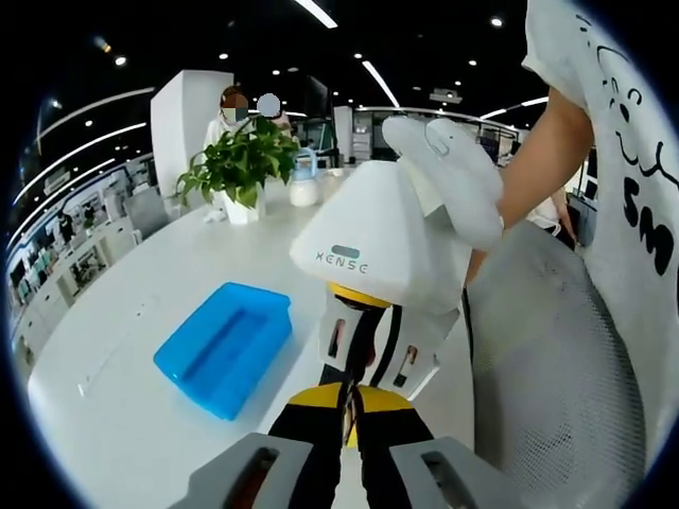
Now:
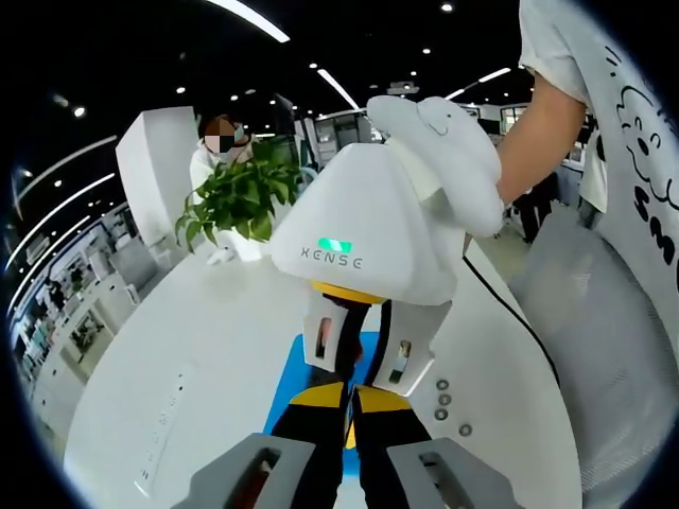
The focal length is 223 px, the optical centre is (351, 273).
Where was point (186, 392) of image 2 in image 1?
[143, 318]
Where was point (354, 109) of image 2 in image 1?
[395, 107]
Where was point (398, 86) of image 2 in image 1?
[441, 93]
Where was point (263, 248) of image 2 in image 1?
[250, 214]
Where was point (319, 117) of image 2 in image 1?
[359, 107]
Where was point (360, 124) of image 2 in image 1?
hidden
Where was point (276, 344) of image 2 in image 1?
hidden
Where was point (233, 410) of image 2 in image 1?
[166, 339]
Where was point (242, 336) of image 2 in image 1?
[199, 283]
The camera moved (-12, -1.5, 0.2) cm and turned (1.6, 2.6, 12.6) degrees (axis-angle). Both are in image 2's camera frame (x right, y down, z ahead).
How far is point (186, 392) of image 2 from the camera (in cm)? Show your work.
In image 1: (143, 318)
Lens distortion: too large to triangulate
Depth by eye ≈ 27.2 cm
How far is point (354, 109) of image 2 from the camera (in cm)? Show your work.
In image 1: (395, 107)
Lens distortion: too large to triangulate
Depth by eye ≈ 447.2 cm
